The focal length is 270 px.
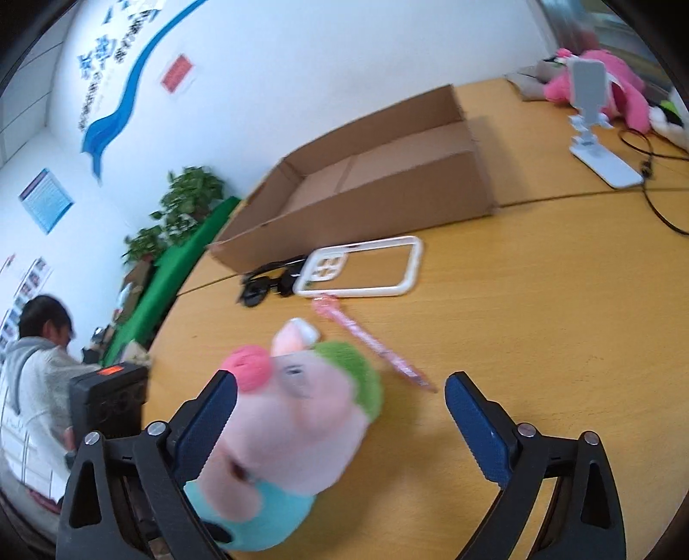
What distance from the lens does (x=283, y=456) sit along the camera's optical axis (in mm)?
111

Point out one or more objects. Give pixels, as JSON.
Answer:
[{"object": "open cardboard box", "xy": [379, 172]}]

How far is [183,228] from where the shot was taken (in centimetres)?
128.1

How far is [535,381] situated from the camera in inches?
5.30

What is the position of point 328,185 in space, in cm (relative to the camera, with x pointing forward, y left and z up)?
(51.4, 2.6, 23.1)

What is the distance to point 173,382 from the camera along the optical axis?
407 millimetres

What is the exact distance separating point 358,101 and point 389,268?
89.2cm

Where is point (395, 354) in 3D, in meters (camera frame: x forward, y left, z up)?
(0.207, -0.044, -0.046)

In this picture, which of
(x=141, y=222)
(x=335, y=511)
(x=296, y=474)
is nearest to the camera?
(x=296, y=474)

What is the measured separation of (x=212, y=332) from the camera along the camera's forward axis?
1.397 feet

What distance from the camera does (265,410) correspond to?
0.110 m

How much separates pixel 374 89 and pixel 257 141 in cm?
59.6

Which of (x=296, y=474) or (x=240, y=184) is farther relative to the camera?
(x=240, y=184)

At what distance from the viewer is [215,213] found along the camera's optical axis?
1269 millimetres

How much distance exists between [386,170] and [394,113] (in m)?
0.168

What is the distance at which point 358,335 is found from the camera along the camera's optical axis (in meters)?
0.238

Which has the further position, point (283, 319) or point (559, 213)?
point (283, 319)

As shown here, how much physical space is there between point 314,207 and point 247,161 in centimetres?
112.4
